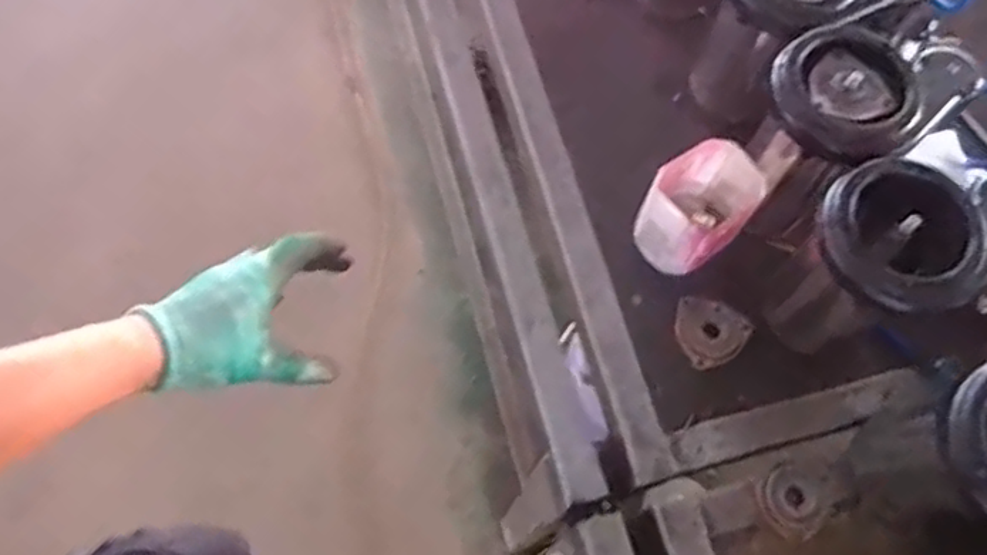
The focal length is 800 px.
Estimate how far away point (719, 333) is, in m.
0.729
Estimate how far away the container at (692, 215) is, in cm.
72.0
